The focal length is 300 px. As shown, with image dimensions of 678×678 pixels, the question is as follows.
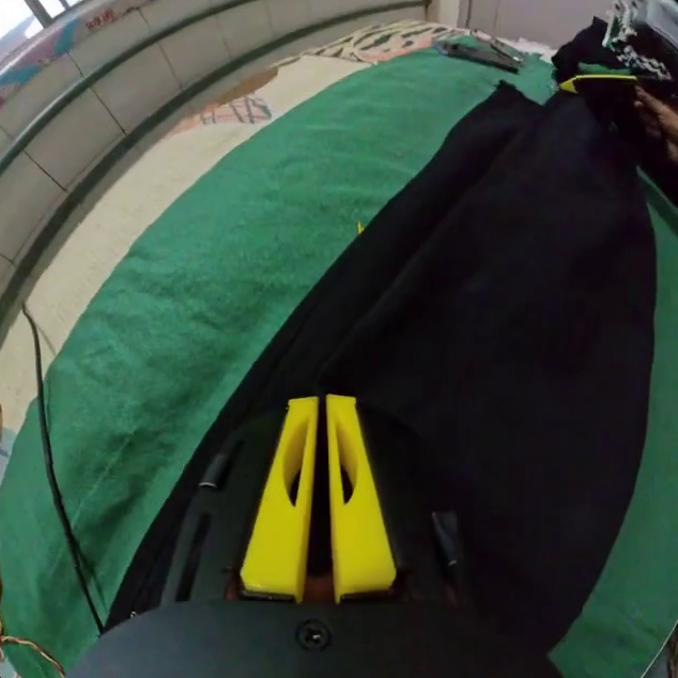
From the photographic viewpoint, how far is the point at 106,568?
0.182 metres

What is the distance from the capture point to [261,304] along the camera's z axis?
10.42 inches

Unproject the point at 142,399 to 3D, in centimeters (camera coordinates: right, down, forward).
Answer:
(-17.8, 4.7, 23.4)

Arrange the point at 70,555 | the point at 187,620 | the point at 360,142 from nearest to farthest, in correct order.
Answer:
1. the point at 187,620
2. the point at 70,555
3. the point at 360,142

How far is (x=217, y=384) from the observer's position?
0.804 ft

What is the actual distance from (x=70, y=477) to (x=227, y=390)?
19.7cm

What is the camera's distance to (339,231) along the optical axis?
0.937 feet

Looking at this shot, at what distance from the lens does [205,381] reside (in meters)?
0.245

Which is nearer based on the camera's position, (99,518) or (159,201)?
(99,518)

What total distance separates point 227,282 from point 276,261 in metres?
0.049

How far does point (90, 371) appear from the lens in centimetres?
24.4

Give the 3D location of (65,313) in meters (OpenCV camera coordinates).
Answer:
(-0.347, -0.053, 0.293)

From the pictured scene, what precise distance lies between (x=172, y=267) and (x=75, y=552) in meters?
0.314

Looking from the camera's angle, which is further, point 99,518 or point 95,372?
point 95,372

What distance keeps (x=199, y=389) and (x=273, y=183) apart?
0.229 m

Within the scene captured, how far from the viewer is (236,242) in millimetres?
282

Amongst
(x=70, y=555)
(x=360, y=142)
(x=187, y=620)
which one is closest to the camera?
(x=187, y=620)

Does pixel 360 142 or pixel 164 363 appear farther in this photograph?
pixel 360 142

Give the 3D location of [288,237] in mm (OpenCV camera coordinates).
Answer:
(-47, -98, 283)

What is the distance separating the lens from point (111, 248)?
1.069 feet

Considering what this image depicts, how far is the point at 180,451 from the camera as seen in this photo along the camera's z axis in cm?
22.6

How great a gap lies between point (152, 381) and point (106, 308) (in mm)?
115

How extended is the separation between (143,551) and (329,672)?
0.828 feet
